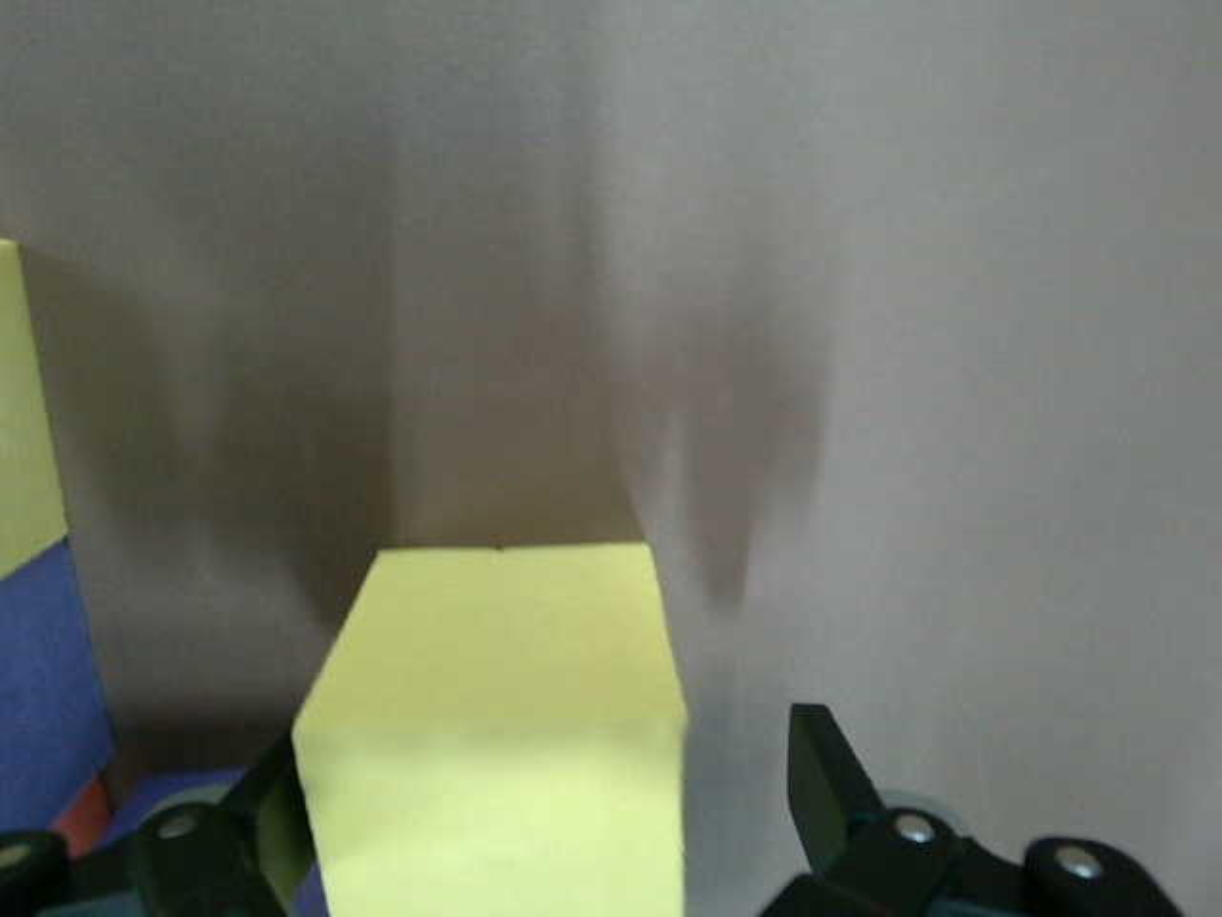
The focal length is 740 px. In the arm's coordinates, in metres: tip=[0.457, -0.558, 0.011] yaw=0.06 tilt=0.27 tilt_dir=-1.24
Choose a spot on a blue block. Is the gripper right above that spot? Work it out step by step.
Blue block: pixel (58, 746)
Spot straight below the gripper: (569, 689)
Error right in the image ≈ -0.113 m
Error up in the image ≈ 0.004 m
Image right, in the arm's axes = (cos(yaw), sin(yaw)) = (cos(0.06), sin(0.06)) = (0.998, 0.060)
Image up, in the arm's axes = (-sin(yaw), cos(yaw)) = (-0.060, 0.998)
Move = error right × image right + error up × image up = -0.113 × (0.998, 0.060) + 0.004 × (-0.060, 0.998) = (-0.113, -0.003) m
Goal = tip + move = (0.457, -0.558) + (-0.113, -0.003) = (0.344, -0.561) m
Length of the move = √((-0.113)² + (-0.003)²) = 0.113 m
Lined up (within 0.02 m)? 0.113 ≥ 0.02, so no
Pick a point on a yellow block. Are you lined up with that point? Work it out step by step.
Yellow block: pixel (31, 505)
Spot straight below the gripper: (569, 689)
Error right in the image ≈ -0.108 m
Error up in the image ≈ 0.059 m
Image right, in the arm's axes = (cos(yaw), sin(yaw)) = (cos(0.06), sin(0.06)) = (0.998, 0.060)
Image up, in the arm's axes = (-sin(yaw), cos(yaw)) = (-0.060, 0.998)
Move = error right × image right + error up × image up = -0.108 × (0.998, 0.060) + 0.059 × (-0.060, 0.998) = (-0.111, 0.052) m
Goal = tip + move = (0.457, -0.558) + (-0.111, 0.052) = (0.346, -0.506) m
Length of the move = √((-0.111)² + 0.052²) = 0.123 m
Lined up (within 0.02 m)? 0.123 ≥ 0.02, so no
